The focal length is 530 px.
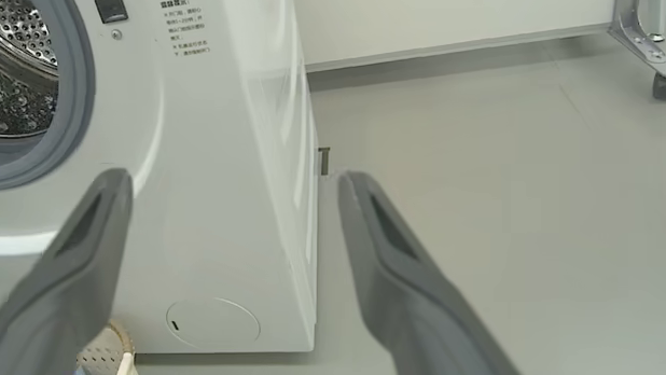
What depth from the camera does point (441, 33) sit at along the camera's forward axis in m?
1.055

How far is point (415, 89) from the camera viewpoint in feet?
3.702

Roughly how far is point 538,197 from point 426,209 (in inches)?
6.03

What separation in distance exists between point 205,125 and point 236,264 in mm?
169

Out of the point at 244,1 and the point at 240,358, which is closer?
the point at 244,1

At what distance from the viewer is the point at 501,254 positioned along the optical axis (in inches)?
30.22

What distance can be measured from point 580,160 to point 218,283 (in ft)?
2.005

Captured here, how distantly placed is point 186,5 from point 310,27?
0.690 meters

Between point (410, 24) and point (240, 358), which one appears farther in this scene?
point (410, 24)

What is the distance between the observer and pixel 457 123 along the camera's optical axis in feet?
3.337

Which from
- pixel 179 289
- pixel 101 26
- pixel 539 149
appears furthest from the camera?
pixel 539 149

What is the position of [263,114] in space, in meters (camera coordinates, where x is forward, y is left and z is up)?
(0.454, 0.060, 0.062)

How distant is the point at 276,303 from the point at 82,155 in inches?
9.94

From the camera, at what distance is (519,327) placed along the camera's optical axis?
0.681 meters

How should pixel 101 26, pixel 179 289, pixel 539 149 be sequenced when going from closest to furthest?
pixel 101 26
pixel 179 289
pixel 539 149

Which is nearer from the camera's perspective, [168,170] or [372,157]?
[168,170]

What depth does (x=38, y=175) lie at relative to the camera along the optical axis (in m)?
0.470

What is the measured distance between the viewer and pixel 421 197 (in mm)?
869

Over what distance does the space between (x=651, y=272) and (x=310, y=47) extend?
0.639 meters

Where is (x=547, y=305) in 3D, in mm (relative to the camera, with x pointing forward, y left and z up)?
(702, -242, -135)

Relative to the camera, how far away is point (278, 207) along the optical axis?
1.601 feet

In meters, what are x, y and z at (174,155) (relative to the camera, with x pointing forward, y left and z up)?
(0.440, 0.135, 0.026)

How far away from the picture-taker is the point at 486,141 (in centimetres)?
95.8
